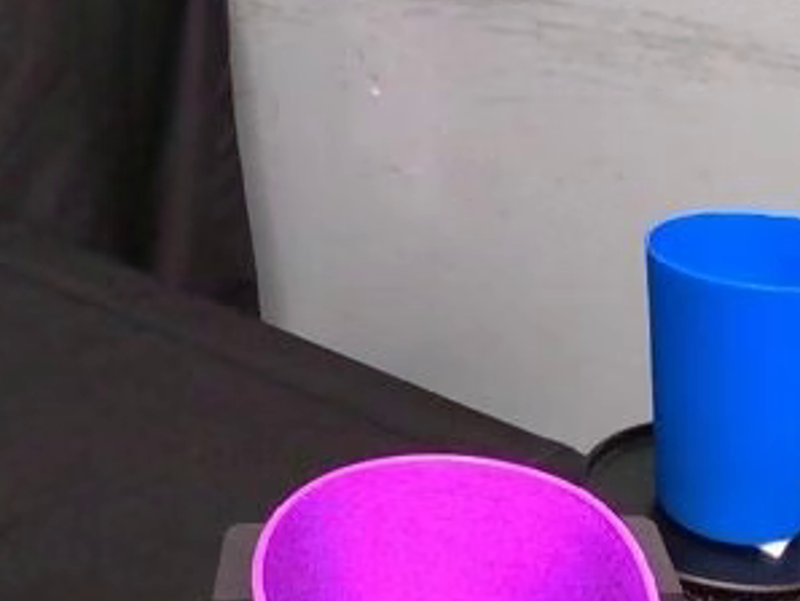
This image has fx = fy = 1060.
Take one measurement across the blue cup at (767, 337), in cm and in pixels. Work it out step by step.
Real span ≈ 9.4 cm
Endpoints: (767, 215), (767, 540)
Apparent span = 540 - 215 = 325 px
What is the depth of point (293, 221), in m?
1.065
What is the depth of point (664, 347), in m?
0.292
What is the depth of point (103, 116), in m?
0.956
